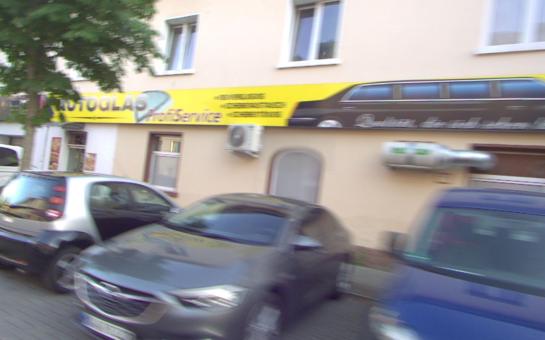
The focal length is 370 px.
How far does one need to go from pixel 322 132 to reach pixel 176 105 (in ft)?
15.2

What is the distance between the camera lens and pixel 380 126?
328 inches

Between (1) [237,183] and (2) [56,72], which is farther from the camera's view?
(1) [237,183]

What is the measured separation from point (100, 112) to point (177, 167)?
3.74m

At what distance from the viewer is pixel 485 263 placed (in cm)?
392

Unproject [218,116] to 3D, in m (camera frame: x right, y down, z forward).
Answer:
(-1.51, -1.43, 10.30)

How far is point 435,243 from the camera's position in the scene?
4.41m

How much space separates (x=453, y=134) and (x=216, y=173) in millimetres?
5816

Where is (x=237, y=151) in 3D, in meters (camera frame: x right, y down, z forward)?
(-0.95, -0.46, 9.73)

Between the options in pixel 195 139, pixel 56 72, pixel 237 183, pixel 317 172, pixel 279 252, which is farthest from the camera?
pixel 195 139

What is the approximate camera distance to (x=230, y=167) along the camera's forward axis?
10.1 meters

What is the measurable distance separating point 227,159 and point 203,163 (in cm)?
78

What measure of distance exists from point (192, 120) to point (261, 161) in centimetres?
250

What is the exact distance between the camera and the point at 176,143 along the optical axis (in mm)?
11481

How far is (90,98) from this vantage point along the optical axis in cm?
1276

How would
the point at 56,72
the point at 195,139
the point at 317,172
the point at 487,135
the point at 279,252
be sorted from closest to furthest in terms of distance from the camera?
the point at 279,252 < the point at 56,72 < the point at 487,135 < the point at 317,172 < the point at 195,139

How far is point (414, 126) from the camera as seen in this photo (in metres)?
8.06

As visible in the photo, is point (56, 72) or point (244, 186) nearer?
point (56, 72)

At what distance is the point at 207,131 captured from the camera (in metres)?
10.6

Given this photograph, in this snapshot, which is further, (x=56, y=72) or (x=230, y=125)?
(x=230, y=125)

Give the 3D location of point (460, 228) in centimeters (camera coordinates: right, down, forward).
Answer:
(198, 61, 408)

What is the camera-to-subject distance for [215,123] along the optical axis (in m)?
10.3

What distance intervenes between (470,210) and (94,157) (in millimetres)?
12217
